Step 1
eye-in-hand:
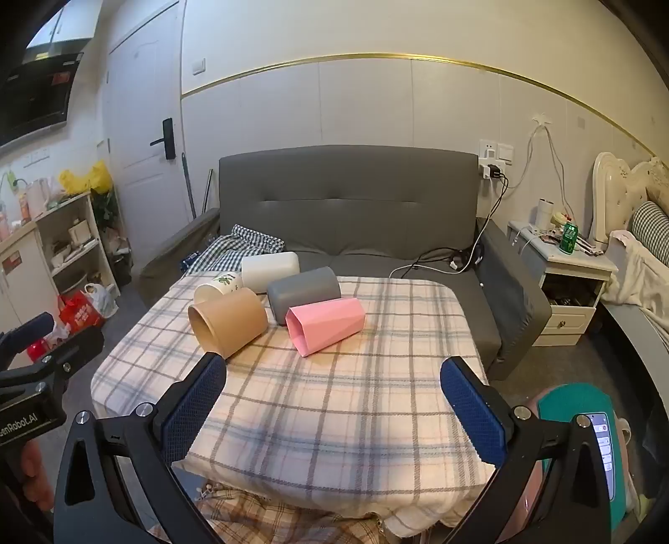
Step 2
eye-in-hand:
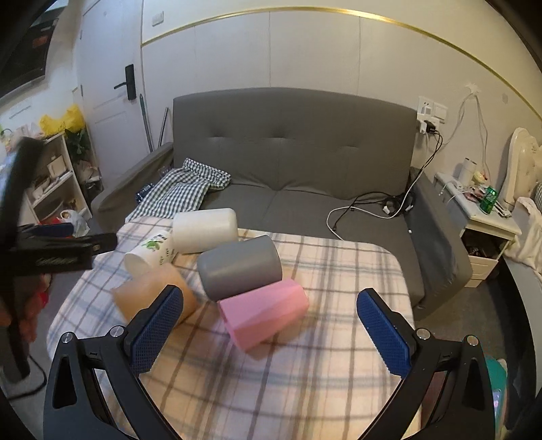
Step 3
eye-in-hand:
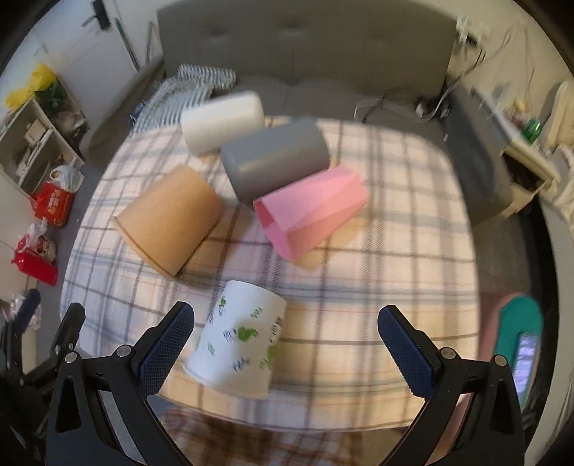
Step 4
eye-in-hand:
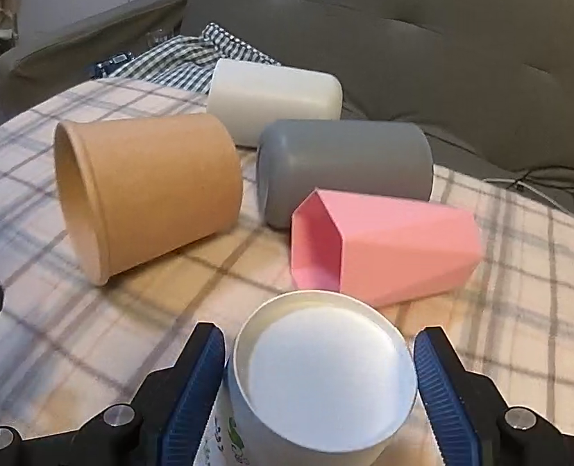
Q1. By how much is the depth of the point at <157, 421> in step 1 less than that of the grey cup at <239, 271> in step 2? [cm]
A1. 20.0

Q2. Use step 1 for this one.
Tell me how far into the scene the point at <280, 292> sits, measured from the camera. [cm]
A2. 37.4

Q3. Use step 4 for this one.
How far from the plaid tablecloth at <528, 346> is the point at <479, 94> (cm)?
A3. 74.5

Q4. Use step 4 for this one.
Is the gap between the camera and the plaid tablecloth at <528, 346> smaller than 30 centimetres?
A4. Yes

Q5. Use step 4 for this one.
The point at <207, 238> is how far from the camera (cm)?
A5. 27.0

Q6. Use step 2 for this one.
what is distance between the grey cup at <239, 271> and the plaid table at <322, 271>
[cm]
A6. 14.3

